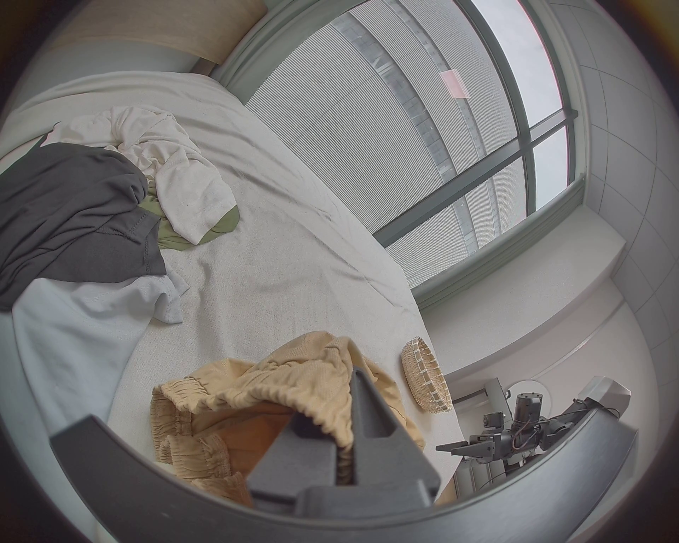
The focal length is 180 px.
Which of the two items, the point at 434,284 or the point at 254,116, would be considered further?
the point at 434,284

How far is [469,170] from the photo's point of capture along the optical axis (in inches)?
45.05

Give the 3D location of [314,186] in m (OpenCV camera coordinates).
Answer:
(-0.116, -0.406, 0.821)

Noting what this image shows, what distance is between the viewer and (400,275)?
135.0 cm

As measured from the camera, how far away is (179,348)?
0.15m

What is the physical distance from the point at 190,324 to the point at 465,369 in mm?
2222

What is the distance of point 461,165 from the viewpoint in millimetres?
1137

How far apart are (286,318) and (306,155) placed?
109.9cm

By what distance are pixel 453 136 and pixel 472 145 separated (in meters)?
0.19

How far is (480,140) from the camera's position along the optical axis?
989mm

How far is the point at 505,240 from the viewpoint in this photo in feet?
4.53

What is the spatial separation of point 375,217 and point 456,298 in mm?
1291

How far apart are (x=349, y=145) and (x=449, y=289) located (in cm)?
164.2

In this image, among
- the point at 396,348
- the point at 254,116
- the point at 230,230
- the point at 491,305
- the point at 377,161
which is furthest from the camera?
the point at 491,305

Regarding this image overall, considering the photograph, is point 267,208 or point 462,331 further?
point 462,331

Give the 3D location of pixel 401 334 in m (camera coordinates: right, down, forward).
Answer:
(0.247, 0.246, 0.680)

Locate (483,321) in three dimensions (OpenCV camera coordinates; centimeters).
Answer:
(145.4, 49.4, 150.2)

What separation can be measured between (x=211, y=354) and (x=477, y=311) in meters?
2.14

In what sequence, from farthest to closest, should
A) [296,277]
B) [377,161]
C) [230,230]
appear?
[377,161] > [296,277] > [230,230]

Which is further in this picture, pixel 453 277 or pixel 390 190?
pixel 453 277

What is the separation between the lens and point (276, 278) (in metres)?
0.32

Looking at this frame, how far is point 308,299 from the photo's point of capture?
1.176 ft

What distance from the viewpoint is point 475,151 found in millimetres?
1052
